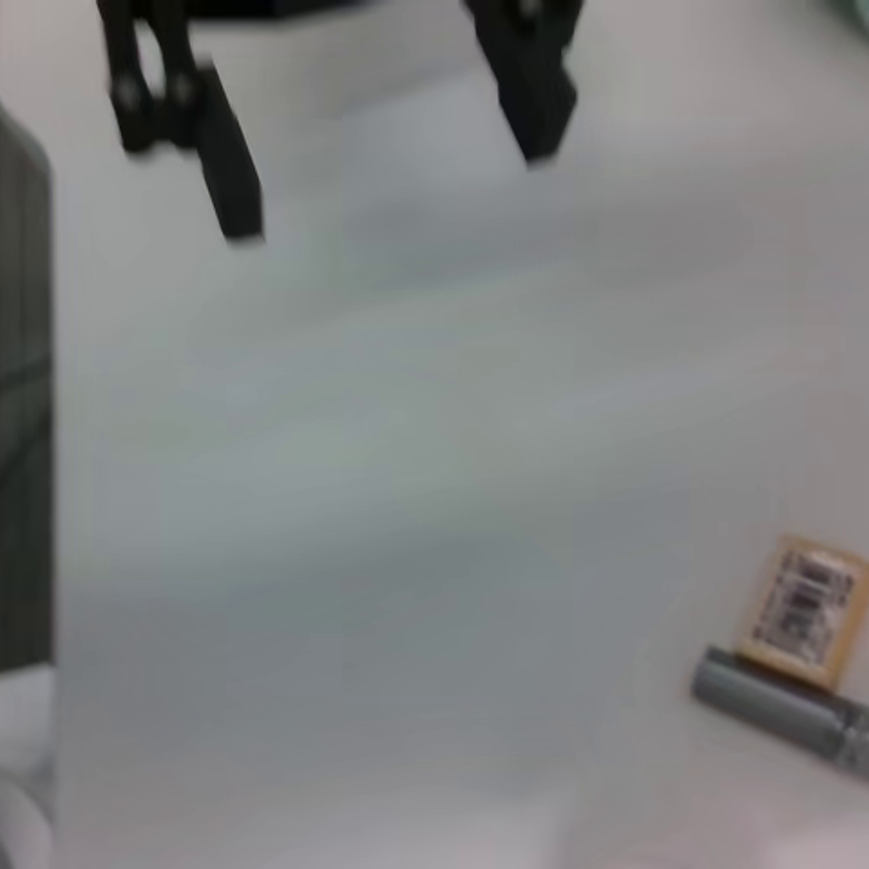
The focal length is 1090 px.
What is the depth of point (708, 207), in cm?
33.5
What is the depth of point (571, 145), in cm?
36.2
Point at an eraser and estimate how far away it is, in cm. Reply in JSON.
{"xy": [819, 587], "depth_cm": 25.9}
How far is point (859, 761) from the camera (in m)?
0.240
